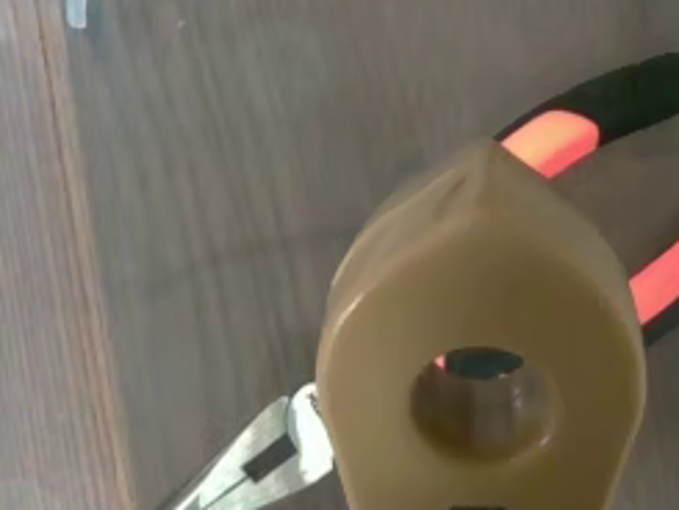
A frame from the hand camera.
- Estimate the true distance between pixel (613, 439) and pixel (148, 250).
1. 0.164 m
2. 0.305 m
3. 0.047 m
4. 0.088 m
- 1
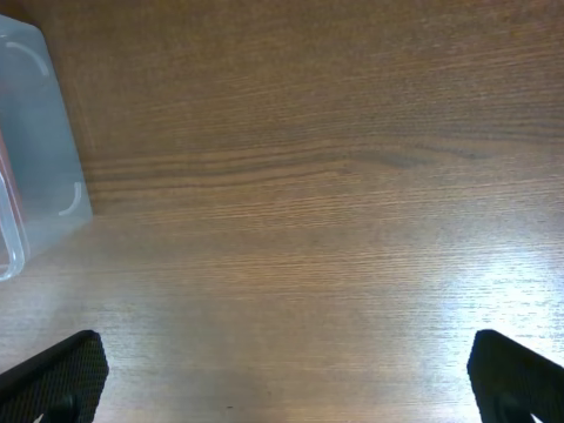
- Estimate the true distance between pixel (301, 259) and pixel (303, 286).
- 0.026 m
